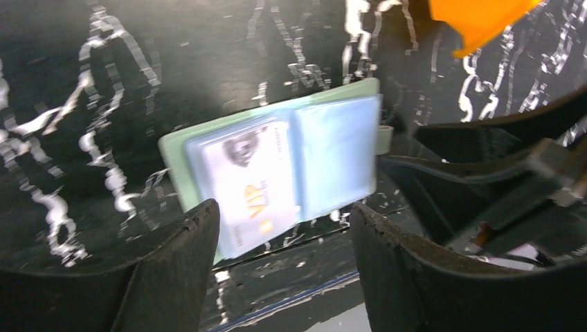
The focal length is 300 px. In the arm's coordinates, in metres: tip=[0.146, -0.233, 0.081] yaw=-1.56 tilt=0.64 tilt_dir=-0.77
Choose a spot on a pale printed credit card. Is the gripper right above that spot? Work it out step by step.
Pale printed credit card: pixel (247, 159)
Where the gripper would land: (246, 166)
Gap right in the picture: about 0.001 m
Gap up in the picture: about 0.004 m
Picture right, in the arm's axes = (cos(yaw), sin(yaw)) = (cos(-1.56), sin(-1.56)) = (0.011, -1.000)
Picture up, in the arm's axes = (-sin(yaw), cos(yaw)) = (1.000, 0.011)
Move = gap right * picture right + gap up * picture up = 0.001 * (0.011, -1.000) + 0.004 * (1.000, 0.011) = (0.004, -0.001) m
Target = tip + move = (0.146, -0.233) + (0.004, -0.001) = (0.150, -0.234) m
Length of the move = sqrt(0.004^2 + (-0.001)^2) = 0.004 m
Lined up (within 0.02 m)? 0.004 < 0.02, so yes
